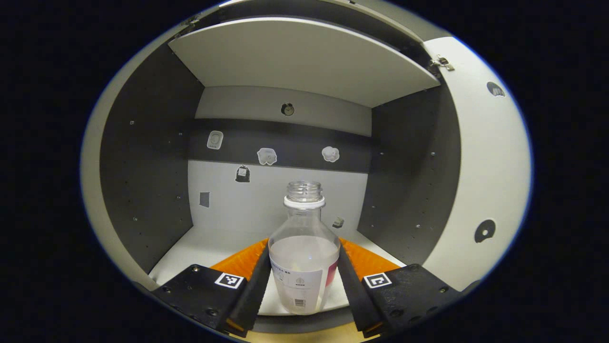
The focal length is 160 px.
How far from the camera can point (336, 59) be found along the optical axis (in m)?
0.189

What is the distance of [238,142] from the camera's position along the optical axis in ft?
1.050

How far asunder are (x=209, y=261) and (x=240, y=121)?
1.142 feet

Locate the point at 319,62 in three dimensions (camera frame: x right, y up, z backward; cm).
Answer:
(2.8, 22.9, -20.5)

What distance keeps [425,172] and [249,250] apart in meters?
0.301

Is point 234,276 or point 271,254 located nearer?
point 234,276

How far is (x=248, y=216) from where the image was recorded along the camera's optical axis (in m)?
0.348

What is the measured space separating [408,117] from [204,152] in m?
0.477

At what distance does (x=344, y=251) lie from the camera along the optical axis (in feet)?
0.371

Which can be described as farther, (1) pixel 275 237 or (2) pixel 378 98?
(2) pixel 378 98

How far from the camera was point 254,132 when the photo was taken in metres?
0.323

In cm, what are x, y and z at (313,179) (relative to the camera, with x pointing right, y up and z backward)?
(2.2, -1.5, -36.4)

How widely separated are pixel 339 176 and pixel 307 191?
27.6 cm

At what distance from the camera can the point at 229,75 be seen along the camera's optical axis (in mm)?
248

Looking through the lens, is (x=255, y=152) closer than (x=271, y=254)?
No

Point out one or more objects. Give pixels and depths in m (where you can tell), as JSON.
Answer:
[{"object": "back wall", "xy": [267, 156], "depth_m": 0.337}, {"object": "clear bottle", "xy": [304, 267]}]

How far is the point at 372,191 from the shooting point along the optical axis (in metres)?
0.369

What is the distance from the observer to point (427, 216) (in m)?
0.196
